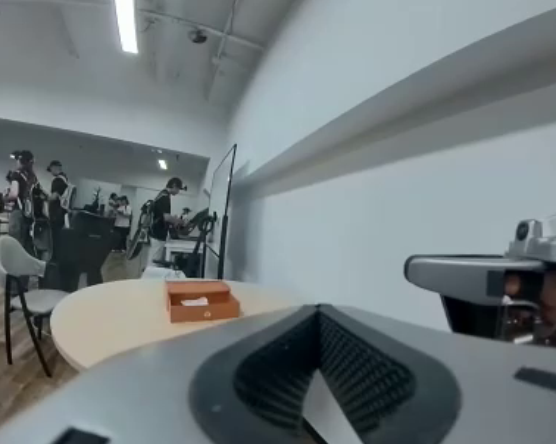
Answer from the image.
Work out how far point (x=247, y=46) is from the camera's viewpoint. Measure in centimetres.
Roughly 215 cm.

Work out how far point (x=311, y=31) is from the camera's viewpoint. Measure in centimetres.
Roughly 104 cm.

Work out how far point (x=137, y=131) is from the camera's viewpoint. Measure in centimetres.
Roughly 308 cm.

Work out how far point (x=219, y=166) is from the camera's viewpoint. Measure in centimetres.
Roughly 238 cm.

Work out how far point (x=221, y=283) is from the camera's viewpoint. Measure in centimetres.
Roughly 100 cm.

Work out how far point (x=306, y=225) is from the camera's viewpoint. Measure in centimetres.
Roughly 118 cm.

